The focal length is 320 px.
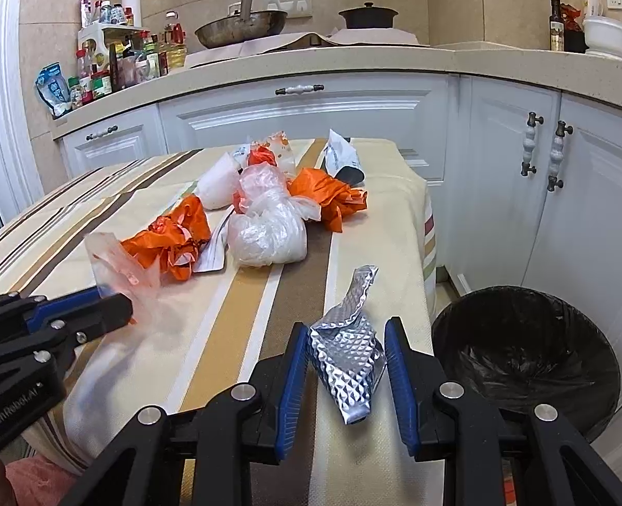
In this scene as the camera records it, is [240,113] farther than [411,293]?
Yes

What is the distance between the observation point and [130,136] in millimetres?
745

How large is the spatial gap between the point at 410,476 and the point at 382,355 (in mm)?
50

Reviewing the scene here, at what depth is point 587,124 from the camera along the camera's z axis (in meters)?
0.291

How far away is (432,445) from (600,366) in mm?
406

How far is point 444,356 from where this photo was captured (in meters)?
0.359

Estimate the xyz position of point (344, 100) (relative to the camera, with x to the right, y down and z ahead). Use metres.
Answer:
(0.076, -0.377, 0.723)

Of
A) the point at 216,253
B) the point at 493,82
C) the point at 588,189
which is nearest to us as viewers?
the point at 216,253

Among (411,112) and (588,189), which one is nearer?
(588,189)

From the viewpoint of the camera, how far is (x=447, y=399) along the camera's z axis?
71 mm

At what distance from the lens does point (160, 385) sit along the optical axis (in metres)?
0.134

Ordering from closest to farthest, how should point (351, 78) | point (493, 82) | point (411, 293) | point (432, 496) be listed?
point (432, 496), point (411, 293), point (493, 82), point (351, 78)

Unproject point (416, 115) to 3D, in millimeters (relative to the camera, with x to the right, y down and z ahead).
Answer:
(266, -358, 735)

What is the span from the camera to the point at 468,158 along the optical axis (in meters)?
0.717

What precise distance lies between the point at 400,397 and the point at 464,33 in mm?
1092

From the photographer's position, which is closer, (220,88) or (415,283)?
(415,283)

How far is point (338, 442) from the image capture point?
0.105 meters

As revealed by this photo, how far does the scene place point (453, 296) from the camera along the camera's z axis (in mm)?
962

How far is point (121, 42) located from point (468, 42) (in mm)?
1223

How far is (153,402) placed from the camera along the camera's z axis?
12.5cm

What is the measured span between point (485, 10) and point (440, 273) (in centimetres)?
86.6

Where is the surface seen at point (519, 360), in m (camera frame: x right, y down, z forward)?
(0.330, 0.175, 0.409)

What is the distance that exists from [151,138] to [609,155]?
3.213 feet
